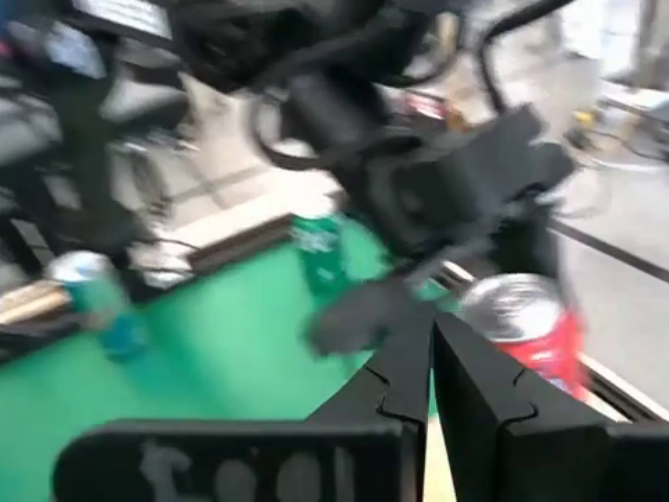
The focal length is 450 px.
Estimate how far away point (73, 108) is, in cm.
45.5
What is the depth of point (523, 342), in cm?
21.2
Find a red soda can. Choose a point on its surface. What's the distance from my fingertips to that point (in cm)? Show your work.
Where the fingertips would meet: at (435, 331), depth ≈ 10.9 cm
Red soda can: at (521, 324), depth ≈ 21.5 cm
Ahead = object depth − fingertip depth = 21.5 − 10.9 = 10.6 cm
Right of the fingertips ≈ 5.2 cm
Down from the fingertips ≈ 1.5 cm
Total distance = √(ahead² + right² + down²) = √(10.6² + 5.2² + 1.5²) = 11.9 cm
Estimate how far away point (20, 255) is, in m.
1.13
